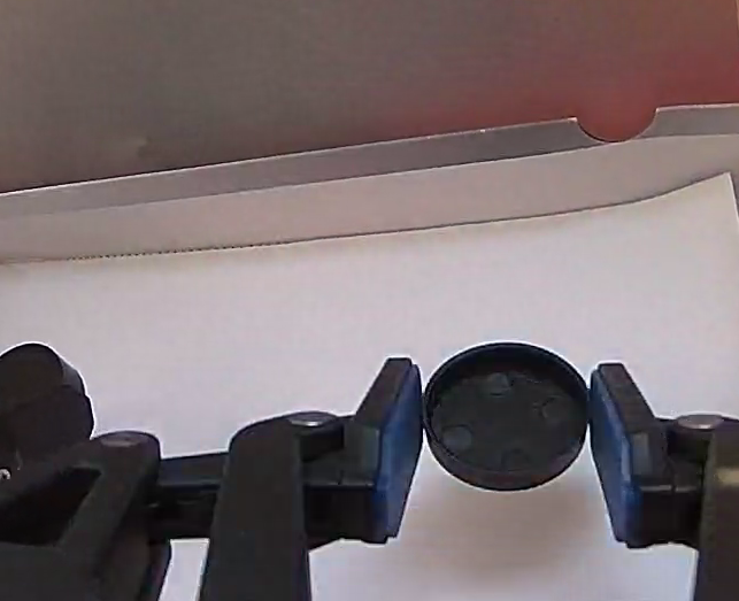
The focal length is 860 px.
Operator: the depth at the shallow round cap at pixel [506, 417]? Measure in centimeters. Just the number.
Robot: 13.7
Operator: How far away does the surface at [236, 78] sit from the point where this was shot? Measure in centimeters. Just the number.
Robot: 25.2
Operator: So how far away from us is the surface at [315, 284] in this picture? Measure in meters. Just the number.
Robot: 0.249
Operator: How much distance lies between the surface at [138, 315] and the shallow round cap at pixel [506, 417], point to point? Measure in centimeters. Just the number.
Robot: 16.1
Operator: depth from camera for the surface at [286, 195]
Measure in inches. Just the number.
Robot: 9.6
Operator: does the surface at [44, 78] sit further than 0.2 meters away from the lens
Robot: Yes.
